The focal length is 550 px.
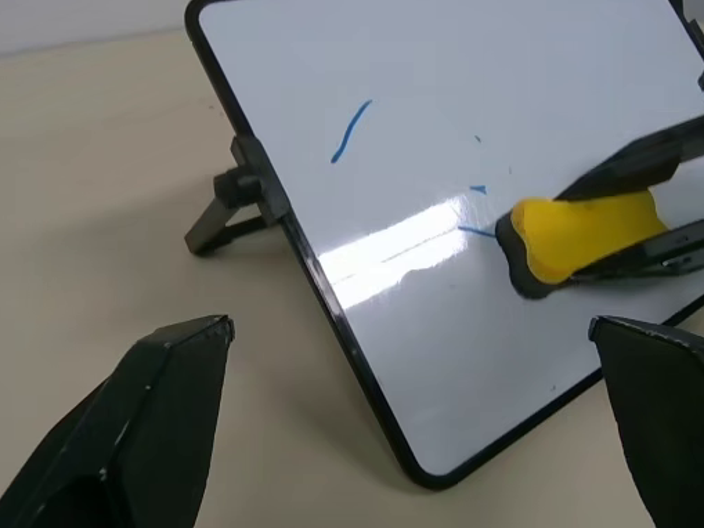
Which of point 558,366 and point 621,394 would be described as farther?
point 558,366

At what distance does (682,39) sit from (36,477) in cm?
39.0

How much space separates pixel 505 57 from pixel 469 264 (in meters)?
0.114

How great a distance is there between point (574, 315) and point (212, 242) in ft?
0.565

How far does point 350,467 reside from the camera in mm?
195

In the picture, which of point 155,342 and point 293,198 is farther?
point 293,198

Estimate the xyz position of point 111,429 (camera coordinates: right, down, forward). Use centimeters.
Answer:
(-2.8, 1.9, 6.2)

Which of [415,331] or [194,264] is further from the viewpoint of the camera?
[194,264]

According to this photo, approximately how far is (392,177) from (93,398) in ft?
0.544

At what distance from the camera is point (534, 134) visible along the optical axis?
0.833 ft

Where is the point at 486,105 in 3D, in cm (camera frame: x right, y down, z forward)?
(6.1, -7.2, 25.0)

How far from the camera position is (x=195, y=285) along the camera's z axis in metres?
0.267

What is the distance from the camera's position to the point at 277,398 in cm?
21.7

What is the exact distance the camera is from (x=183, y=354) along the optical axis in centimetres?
7.9

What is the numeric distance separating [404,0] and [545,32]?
8.1cm

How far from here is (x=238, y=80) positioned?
210 millimetres

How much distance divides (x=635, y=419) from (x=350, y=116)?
0.166 meters

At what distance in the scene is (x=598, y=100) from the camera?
27.9 cm

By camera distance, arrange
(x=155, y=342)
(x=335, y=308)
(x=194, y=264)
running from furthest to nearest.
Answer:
(x=194, y=264), (x=335, y=308), (x=155, y=342)

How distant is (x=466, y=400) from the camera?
199 millimetres

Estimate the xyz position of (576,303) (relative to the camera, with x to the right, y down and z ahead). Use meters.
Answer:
(0.095, 0.017, 0.229)

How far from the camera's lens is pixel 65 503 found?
0.057 meters

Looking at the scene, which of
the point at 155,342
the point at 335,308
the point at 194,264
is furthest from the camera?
the point at 194,264
